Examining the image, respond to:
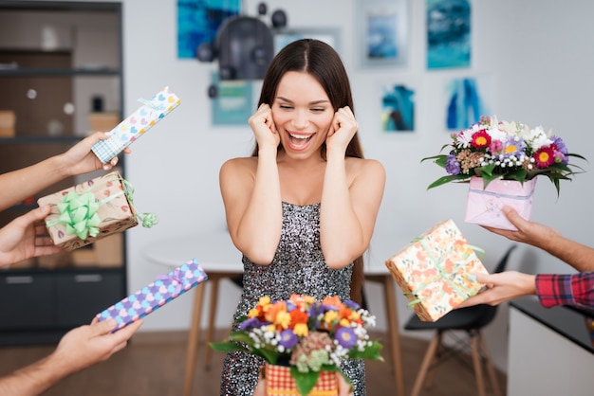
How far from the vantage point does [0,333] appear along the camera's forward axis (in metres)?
4.95

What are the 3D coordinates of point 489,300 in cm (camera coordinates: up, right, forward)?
(-25, 46, 159)

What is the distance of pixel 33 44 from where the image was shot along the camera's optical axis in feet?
17.4

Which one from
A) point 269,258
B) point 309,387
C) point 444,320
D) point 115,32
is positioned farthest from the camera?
point 115,32

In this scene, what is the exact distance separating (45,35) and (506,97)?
11.6 ft

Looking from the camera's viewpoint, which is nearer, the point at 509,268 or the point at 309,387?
the point at 309,387

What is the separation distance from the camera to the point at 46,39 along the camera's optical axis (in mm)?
5203

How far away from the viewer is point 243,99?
500cm

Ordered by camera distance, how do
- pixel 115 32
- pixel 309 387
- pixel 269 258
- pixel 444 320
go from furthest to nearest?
pixel 115 32 → pixel 444 320 → pixel 269 258 → pixel 309 387

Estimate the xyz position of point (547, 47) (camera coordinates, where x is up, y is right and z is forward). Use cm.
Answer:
(85, 141, 372)

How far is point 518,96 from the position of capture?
407 cm

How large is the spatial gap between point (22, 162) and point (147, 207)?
1.08 m

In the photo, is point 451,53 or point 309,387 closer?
point 309,387

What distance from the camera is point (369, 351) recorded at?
1329 millimetres

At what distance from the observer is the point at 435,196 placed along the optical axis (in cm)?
466

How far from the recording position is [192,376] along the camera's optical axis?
12.7 feet

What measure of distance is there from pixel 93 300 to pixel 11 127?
144 cm

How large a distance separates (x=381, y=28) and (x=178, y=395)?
2.91 meters

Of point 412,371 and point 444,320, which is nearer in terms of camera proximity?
point 444,320

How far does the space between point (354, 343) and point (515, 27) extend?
3.40 metres

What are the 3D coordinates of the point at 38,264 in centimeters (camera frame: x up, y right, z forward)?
(-50, -194, 497)

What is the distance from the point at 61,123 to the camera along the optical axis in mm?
5137

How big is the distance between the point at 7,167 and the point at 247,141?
190 centimetres
